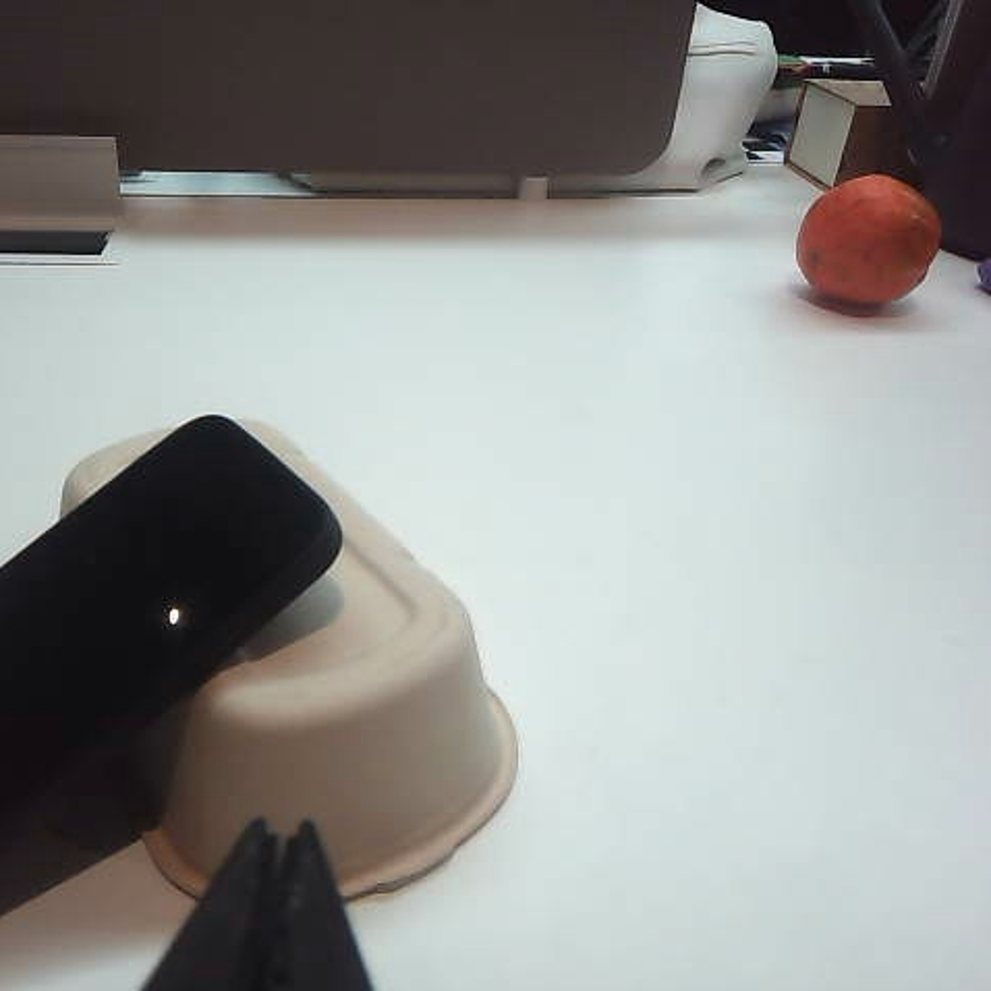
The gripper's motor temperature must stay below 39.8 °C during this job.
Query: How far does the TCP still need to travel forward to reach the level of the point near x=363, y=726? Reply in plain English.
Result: Close to 0.112 metres.
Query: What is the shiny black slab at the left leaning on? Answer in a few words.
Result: An upside-down beige container
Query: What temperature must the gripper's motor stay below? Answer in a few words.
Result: 39.8 °C
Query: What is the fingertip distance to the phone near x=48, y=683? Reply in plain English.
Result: roughly 0.165 metres
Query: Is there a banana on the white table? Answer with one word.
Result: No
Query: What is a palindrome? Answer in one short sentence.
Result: A palindrome is a word or phrase that reads the same forwards and backwards.
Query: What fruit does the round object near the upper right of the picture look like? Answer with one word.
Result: Orange
